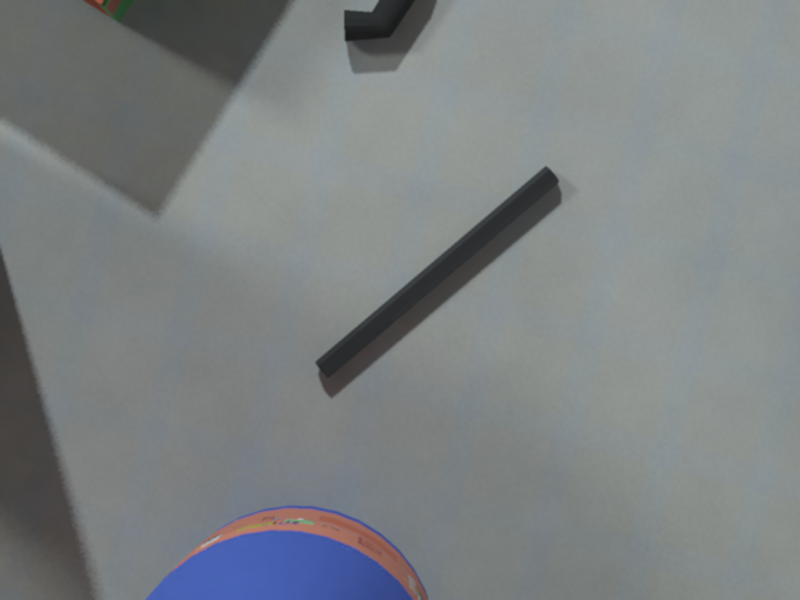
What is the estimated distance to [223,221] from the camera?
68.2 cm

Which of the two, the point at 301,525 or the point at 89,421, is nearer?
the point at 301,525

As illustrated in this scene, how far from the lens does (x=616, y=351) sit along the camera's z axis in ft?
2.238

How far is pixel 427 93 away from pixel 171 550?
115 mm

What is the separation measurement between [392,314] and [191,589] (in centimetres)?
13.0

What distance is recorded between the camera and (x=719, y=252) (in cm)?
68.2

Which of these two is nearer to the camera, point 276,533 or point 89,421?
point 276,533

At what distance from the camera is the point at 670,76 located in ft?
2.241

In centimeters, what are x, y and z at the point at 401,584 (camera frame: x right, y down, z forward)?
(0.0, 5.4, 58.7)

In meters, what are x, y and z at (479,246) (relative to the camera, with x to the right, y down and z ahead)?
(0.017, -0.012, 0.679)

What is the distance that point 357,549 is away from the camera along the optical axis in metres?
0.587

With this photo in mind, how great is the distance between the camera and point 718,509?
26.83 inches

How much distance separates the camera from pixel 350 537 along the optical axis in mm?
610

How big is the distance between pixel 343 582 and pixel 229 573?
0.021 m

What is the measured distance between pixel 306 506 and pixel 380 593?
0.374 feet

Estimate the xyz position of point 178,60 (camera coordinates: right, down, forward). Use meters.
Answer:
(-0.049, -0.053, 0.683)

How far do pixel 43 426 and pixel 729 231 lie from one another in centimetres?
15.7

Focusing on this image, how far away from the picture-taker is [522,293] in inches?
26.86

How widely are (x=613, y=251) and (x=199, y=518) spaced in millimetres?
108

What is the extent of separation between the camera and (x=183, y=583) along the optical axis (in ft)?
1.858
